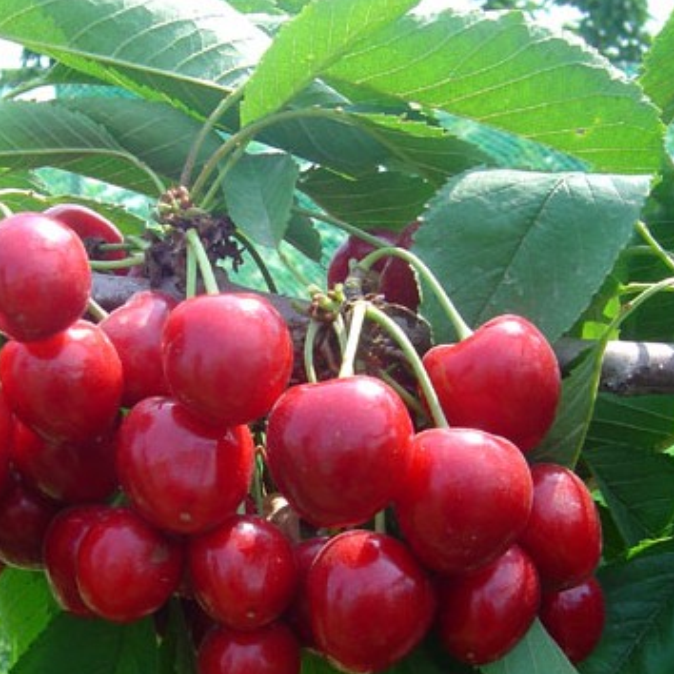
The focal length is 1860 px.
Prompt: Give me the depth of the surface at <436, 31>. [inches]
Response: 13.5

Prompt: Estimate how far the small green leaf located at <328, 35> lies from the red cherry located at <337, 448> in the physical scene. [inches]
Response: 3.2

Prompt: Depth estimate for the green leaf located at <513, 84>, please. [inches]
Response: 13.7

